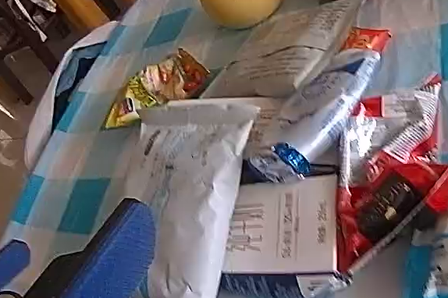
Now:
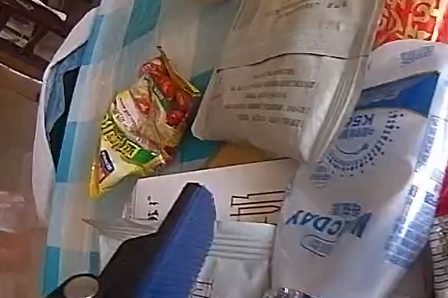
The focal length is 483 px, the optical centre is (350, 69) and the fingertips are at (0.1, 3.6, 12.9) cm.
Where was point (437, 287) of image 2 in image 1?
[343, 159]
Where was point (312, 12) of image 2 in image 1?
[311, 29]
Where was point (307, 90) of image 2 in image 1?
[302, 60]
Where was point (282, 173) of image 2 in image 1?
[273, 102]
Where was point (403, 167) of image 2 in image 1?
[338, 91]
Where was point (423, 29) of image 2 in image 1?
[363, 46]
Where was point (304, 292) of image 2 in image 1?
[276, 142]
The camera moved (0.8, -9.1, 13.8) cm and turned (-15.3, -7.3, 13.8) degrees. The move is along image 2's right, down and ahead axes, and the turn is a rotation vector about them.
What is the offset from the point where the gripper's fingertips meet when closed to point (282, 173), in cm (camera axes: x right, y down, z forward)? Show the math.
In image 1: (273, 102)
Lens distortion: small
With the camera's turn undone = (273, 102) rotated by (15.3, 7.3, -13.8) degrees = (329, -17)
Shift in y = -17 − 173 = -190 px
Pixels from centre = -17 − 69 = -86 px
Depth = (focal length × move down − pixels from centre × move ahead) ÷ shift = (483 × (-9.1) − (-86) × 13.8) ÷ (-190) = (-4395.3 − (-1186.8)) ÷ (-190) = -3208.5 ÷ (-190) = 16.9 cm
Right of the camera ≈ -2.5 cm
Down from the camera ≈ 3.8 cm
Offset = (right, down, depth) − fingertips = (-2.5, 3.8, 16.9) − (0.1, 3.6, 12.9) = (-2.6, 0.2, 4.0) cm
If I closed now, would that point be between the fingertips? no
